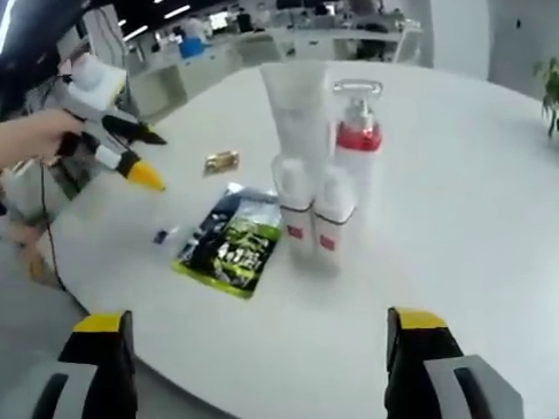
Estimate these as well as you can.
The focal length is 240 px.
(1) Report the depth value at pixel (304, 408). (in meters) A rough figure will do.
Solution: 0.15 m
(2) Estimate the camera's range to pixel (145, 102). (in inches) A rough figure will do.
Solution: 118 in
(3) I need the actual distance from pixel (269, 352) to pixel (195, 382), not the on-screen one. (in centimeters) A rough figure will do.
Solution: 8 cm
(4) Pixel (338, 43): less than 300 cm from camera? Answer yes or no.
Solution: yes
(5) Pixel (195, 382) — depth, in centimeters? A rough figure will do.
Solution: 18 cm
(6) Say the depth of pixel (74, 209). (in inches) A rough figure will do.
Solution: 17 in
